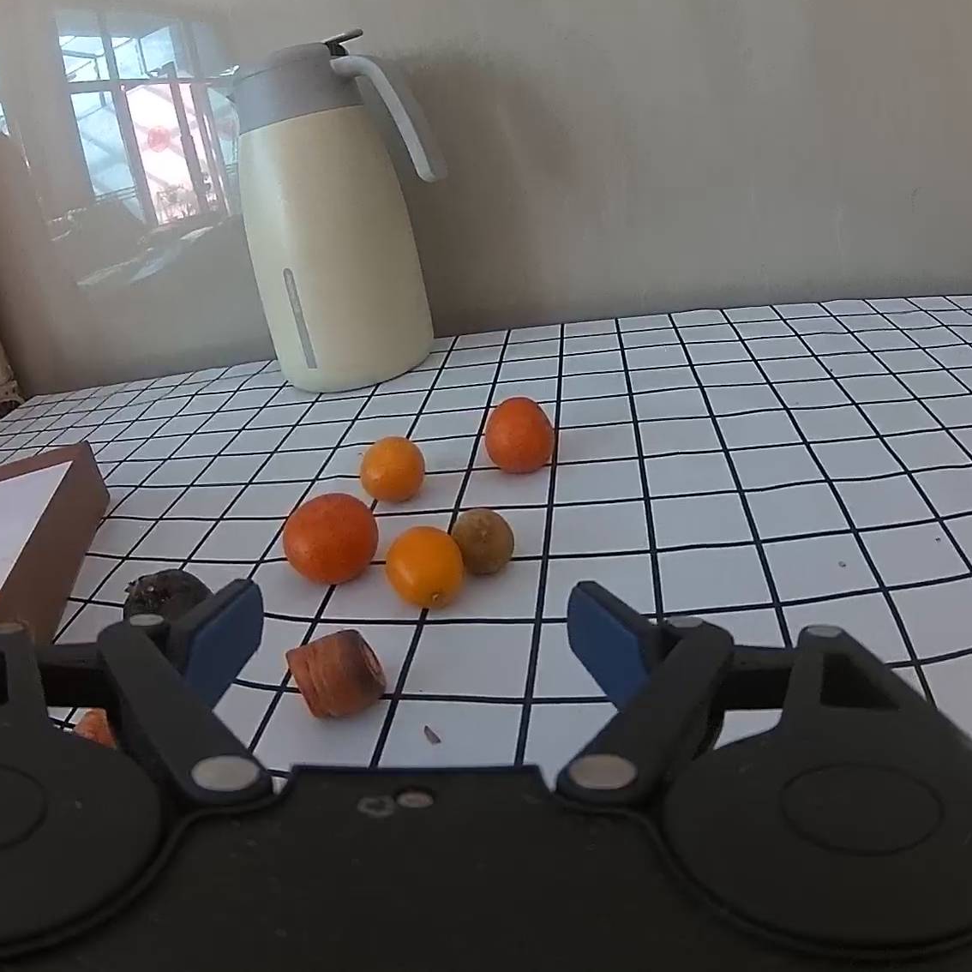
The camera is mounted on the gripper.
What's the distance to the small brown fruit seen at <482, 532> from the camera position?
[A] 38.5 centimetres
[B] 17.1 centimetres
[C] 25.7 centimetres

[C] 25.7 centimetres

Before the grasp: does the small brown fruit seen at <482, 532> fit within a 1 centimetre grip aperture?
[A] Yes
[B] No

[B] No

